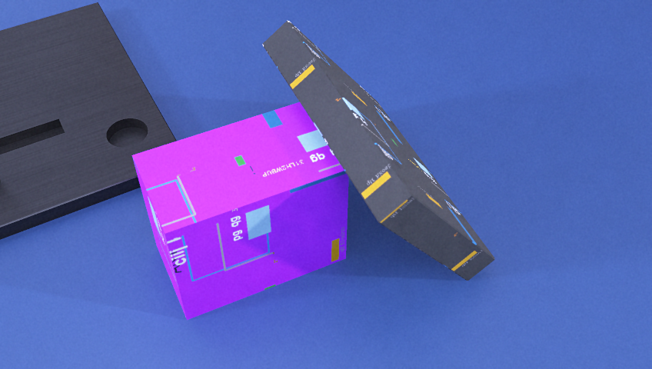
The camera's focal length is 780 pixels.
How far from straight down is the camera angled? 41 deg
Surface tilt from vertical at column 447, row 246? 0 deg
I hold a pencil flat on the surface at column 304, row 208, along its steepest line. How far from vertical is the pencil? 0 deg
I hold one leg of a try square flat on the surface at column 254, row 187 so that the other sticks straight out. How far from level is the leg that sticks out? 90 deg
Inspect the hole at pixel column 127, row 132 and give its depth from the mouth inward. 0.6cm
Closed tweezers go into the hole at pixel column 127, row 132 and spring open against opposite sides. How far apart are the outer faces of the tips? 2.1cm
